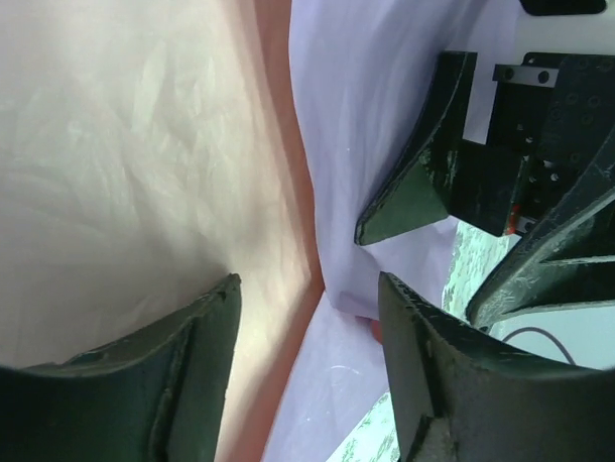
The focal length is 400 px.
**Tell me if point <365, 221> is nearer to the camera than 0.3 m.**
Yep

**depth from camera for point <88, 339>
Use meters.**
About 0.111 m

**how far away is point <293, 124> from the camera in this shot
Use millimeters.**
About 165 mm

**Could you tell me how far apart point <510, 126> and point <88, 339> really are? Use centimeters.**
About 22.9 cm

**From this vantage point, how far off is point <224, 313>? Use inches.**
About 4.9 in

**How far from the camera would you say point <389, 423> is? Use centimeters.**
About 34.8 cm

